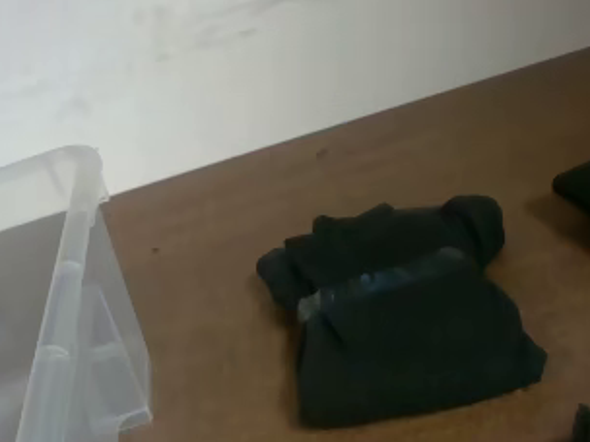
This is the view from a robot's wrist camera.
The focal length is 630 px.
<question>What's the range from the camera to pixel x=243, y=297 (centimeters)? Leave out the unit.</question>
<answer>42.1</answer>
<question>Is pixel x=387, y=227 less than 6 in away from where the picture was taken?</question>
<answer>No.</answer>
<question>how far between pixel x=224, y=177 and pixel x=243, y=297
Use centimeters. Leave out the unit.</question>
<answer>19.6</answer>
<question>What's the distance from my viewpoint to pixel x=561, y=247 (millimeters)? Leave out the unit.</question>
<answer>393</answer>
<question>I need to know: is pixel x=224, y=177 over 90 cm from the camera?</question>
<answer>No.</answer>
